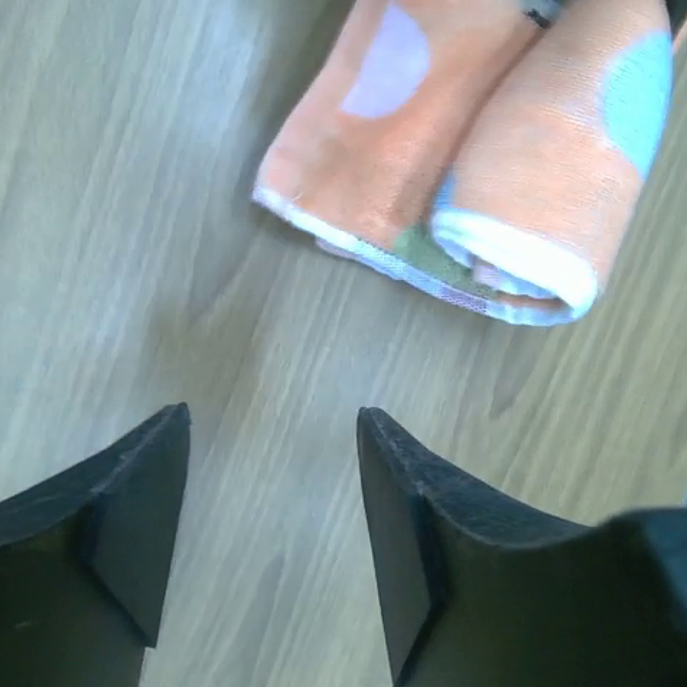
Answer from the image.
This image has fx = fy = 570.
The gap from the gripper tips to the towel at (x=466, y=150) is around 12 cm.
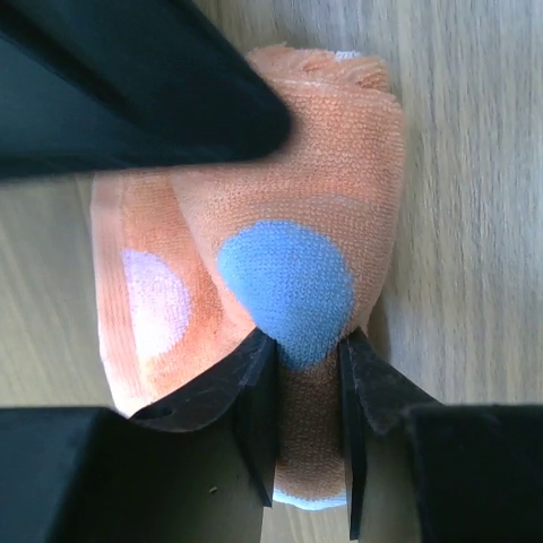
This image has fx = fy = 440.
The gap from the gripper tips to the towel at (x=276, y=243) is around 4 cm.
